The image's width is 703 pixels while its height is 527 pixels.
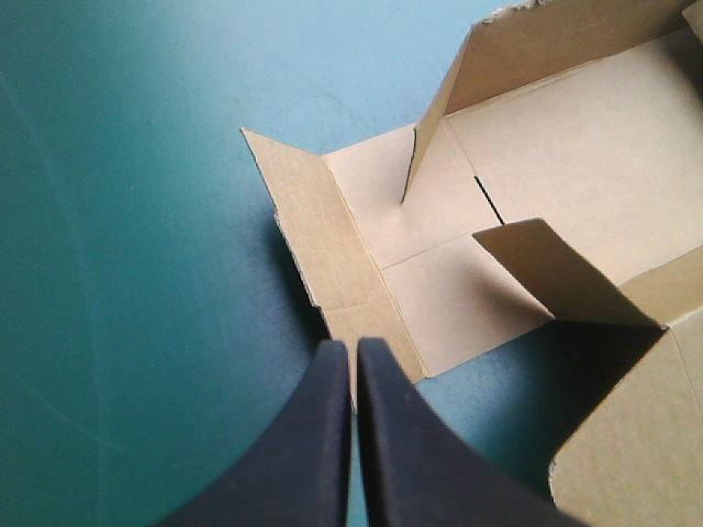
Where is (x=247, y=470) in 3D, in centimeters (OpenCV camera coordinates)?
(-1.3, 3.0, 7.1)

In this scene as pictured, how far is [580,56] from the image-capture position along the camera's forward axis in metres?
0.40

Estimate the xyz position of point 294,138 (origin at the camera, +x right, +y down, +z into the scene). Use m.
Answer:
(-0.039, -0.073, 0.407)

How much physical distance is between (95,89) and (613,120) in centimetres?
38.2

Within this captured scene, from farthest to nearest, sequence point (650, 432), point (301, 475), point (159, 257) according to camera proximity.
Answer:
point (159, 257) → point (650, 432) → point (301, 475)

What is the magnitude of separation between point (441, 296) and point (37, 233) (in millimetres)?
272

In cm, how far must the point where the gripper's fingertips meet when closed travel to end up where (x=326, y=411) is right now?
3.5

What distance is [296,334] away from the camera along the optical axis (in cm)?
35.9

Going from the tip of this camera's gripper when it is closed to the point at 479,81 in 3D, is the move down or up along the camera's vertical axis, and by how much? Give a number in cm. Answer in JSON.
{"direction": "up", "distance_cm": 13.7}

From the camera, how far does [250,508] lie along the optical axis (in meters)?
0.06

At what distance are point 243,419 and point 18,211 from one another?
8.09 inches

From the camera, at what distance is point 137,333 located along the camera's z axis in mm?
349

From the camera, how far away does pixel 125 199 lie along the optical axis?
0.38 meters

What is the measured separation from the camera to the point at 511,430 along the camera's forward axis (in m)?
0.35

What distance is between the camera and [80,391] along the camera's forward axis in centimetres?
33.4

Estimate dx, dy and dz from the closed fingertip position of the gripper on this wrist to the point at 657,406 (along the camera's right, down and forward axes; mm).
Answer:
(149, 51, 147)

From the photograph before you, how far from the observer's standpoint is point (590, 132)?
0.40 metres

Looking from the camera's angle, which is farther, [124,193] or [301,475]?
[124,193]

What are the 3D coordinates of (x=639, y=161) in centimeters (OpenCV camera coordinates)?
(21.2, -5.4, 39.8)

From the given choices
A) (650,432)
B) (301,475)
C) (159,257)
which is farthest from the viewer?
(159,257)

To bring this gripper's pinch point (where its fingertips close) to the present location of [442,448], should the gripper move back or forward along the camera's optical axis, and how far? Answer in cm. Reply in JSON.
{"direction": "back", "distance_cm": 4.5}

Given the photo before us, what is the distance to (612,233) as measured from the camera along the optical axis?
1.258 feet

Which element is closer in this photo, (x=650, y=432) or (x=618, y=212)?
(x=650, y=432)

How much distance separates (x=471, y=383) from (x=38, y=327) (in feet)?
0.91

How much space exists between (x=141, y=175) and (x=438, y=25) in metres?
0.27

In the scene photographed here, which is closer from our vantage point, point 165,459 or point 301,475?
point 301,475
